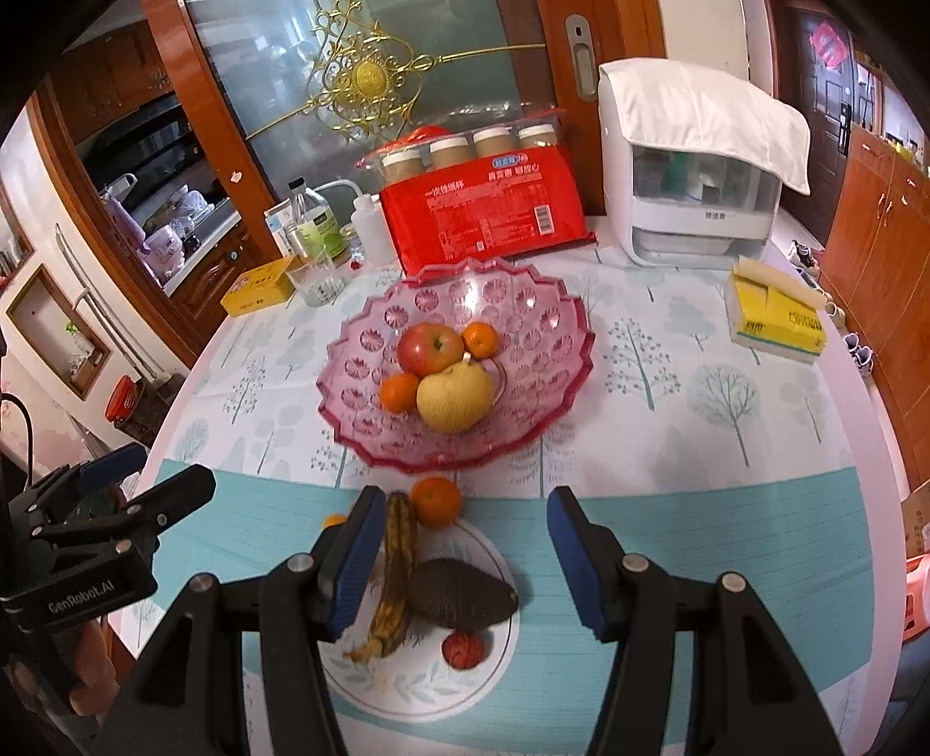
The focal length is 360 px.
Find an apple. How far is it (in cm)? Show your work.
Pixel: (428, 348)
Edges: (397, 358), (460, 337)
Size in the image = √((460 − 397)² + (358 − 337)²) = 66 px
Real size ≈ 6.9 cm
Distance from the camera = focal length × real size ÷ size in the image = 360 × 6.9 ÷ 66 = 37.6 cm
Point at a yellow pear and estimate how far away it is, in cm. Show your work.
Pixel: (453, 397)
Edges: (420, 413), (492, 383)
Size in the image = √((492 − 420)² + (413 − 383)²) = 78 px
Real size ≈ 7.1 cm
Distance from the camera = focal length × real size ÷ size in the image = 360 × 7.1 ÷ 78 = 32.8 cm
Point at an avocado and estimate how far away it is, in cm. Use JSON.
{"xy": [447, 591], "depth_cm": 22.5}
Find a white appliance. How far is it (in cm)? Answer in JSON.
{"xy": [676, 195], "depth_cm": 33.7}
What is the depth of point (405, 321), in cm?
42.1
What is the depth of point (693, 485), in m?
0.268
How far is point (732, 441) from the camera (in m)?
0.277
